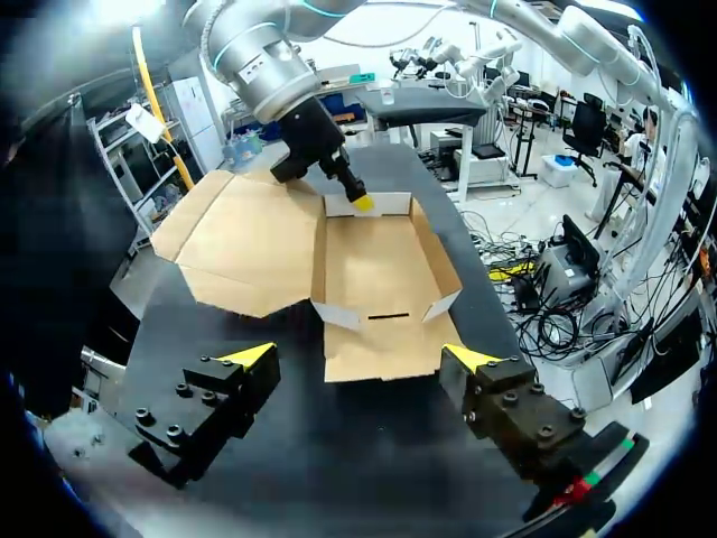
Query: does the box at [375, 270] exceed 18 centimeters in distance from the camera
Result: Yep
Query: Quick sanity check: the spot at [419, 235] more than 70 centimeters out from the camera?
Result: Nope
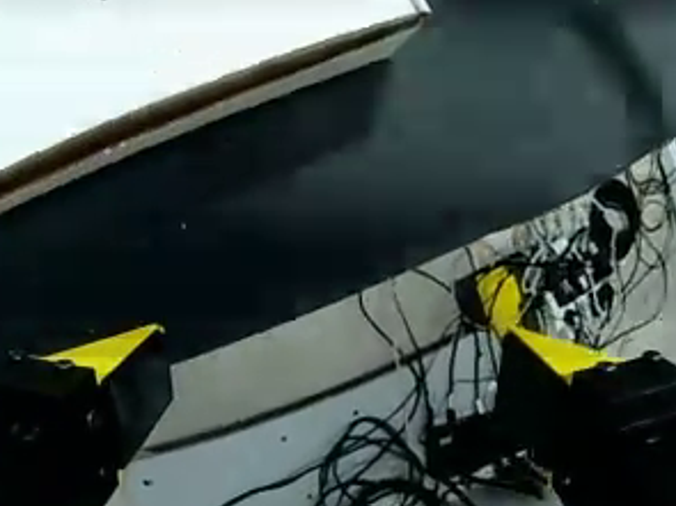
Query: does the spot at [617, 328] exceed 76 centimeters in distance from the camera
Result: Yep
Query: Quick sanity check: the spot at [260, 131] more than 40 centimeters out from the camera?
Result: Nope
